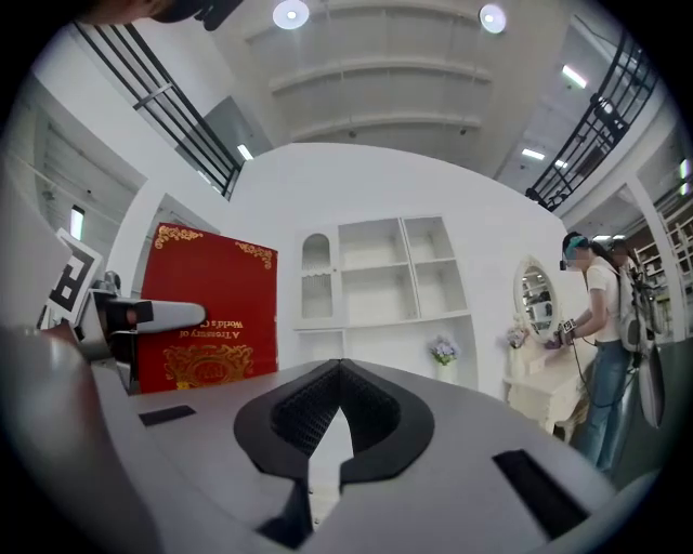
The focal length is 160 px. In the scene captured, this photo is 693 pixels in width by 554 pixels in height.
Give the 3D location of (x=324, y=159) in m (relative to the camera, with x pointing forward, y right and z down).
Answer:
(1.671, -0.255, -1.351)

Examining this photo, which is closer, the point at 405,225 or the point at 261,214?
the point at 405,225

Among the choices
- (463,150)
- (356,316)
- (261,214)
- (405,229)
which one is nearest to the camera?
(405,229)

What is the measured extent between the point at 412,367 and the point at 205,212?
2317 mm

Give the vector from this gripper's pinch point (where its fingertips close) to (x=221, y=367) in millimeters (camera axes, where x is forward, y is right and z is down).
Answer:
(45, -141, 57)

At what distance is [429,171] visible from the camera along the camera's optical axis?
140.0 centimetres

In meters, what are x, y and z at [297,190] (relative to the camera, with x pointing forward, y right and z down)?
(1.536, -0.502, -0.864)

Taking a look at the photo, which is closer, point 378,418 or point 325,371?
point 378,418

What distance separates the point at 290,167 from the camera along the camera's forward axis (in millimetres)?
1727

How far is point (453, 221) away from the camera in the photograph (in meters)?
1.17

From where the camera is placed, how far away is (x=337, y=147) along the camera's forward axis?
1745mm

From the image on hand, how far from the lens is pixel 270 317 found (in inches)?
8.41

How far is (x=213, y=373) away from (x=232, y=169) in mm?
2965

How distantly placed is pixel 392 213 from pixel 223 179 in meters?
2.42

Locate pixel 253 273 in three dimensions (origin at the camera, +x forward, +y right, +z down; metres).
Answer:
(0.210, -0.128, -0.002)

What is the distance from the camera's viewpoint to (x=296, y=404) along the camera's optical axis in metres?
0.06

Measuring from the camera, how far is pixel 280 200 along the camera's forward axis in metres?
1.53

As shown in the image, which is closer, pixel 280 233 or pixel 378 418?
pixel 378 418

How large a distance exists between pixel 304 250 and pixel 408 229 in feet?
2.36

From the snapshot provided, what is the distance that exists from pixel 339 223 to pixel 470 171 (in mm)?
1631

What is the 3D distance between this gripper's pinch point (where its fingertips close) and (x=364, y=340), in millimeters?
987

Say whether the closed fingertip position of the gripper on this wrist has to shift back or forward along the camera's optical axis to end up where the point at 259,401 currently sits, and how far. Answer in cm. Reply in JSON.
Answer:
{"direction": "back", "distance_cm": 5.3}

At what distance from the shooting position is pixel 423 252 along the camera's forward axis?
1.12 m

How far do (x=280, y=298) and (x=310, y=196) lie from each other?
0.99 m

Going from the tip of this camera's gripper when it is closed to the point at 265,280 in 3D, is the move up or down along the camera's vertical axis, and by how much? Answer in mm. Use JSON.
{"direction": "up", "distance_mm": 45}

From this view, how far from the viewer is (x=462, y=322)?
2.738 feet

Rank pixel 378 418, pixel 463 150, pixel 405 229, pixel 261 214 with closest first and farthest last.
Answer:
pixel 378 418, pixel 405 229, pixel 261 214, pixel 463 150
